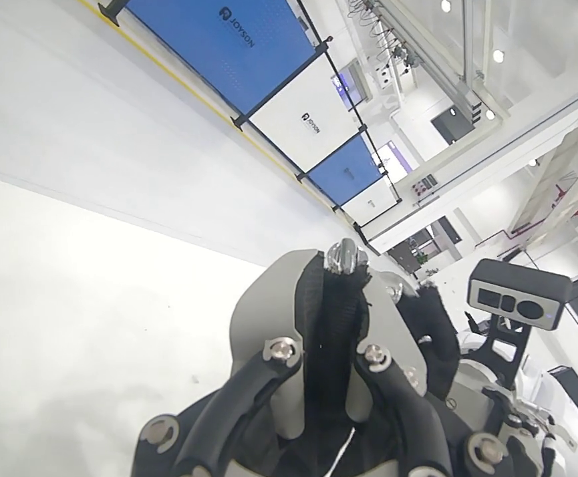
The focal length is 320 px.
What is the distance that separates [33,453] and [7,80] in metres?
1.534

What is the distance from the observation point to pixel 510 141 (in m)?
4.198

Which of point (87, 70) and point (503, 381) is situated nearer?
point (503, 381)

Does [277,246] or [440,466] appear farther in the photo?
[277,246]

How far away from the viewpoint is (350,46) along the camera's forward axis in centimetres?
550.4

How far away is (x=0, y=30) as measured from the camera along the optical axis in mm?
1315

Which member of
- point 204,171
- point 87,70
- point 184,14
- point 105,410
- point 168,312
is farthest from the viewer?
point 184,14

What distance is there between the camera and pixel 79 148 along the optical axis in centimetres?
134.6

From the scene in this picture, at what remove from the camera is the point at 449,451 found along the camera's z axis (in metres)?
0.066

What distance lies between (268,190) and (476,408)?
3027mm

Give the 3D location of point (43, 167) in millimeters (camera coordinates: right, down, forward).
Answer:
(-834, -242, 1137)

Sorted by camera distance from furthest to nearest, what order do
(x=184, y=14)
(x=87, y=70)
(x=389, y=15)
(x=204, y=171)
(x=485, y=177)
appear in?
(x=389, y=15), (x=485, y=177), (x=184, y=14), (x=204, y=171), (x=87, y=70)

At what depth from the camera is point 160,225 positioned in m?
1.497

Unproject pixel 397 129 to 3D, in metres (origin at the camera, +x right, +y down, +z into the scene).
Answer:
(2.143, -2.132, 6.401)

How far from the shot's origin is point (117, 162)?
149.6 centimetres

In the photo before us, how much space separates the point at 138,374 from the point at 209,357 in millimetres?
88

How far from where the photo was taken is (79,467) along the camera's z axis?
0.179 meters

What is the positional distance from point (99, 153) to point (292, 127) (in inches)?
111.65

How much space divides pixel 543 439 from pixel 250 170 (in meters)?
2.977

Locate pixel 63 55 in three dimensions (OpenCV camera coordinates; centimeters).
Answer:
(-105.5, -85.7, 158.9)

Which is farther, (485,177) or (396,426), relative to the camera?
(485,177)

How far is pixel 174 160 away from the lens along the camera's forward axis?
194.8 cm

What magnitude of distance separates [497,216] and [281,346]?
734.8 centimetres
